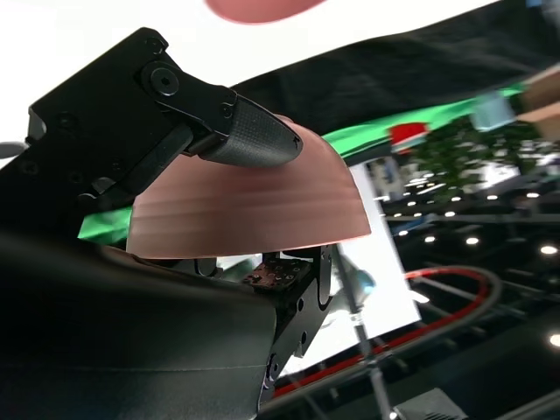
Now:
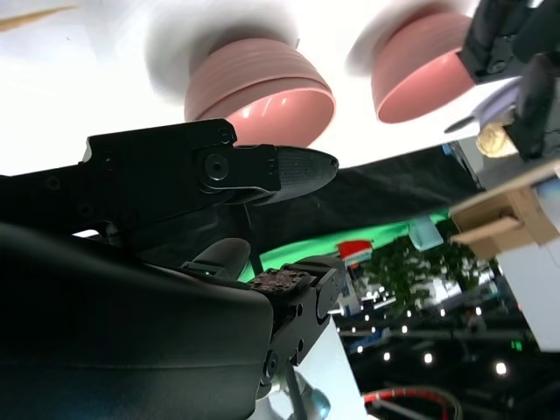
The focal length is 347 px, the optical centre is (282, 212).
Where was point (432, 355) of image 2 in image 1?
[476, 238]
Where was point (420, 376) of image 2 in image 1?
[462, 256]
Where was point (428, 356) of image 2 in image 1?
[471, 239]
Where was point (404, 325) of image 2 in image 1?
[450, 210]
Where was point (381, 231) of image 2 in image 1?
[440, 111]
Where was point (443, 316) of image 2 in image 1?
[492, 200]
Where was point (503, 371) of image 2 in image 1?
[550, 252]
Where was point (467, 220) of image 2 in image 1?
[541, 95]
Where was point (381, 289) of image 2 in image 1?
[430, 174]
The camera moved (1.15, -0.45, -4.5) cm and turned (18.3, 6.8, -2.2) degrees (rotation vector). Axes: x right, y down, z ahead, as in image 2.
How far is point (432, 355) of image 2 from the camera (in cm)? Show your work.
Same point in image 1: (476, 238)
Lens distortion: small
With the camera's turn undone = (476, 238) rotated by (-18.3, -6.8, 2.2) degrees = (434, 358)
Shift in y = 358 - 355 = 3 px, too small to triangulate
Estimated depth ~ 445.2 cm
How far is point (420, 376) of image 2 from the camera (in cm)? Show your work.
Same point in image 1: (462, 256)
Lens distortion: small
With the camera's turn undone = (462, 256) rotated by (-18.3, -6.8, 2.2) degrees = (423, 378)
Shift in x = 423 - 420 = 3 px, too small to triangulate
Estimated depth ~ 445.1 cm
